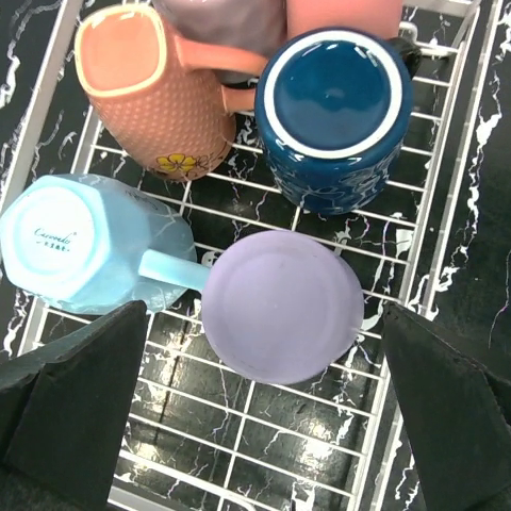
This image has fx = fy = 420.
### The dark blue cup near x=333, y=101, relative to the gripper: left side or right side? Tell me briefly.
Looks like right.

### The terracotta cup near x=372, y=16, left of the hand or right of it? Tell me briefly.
Right, I think.

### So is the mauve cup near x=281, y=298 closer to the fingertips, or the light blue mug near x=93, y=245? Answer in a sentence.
It's the mauve cup.

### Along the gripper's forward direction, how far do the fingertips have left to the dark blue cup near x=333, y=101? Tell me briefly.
Close to 12.0 cm.

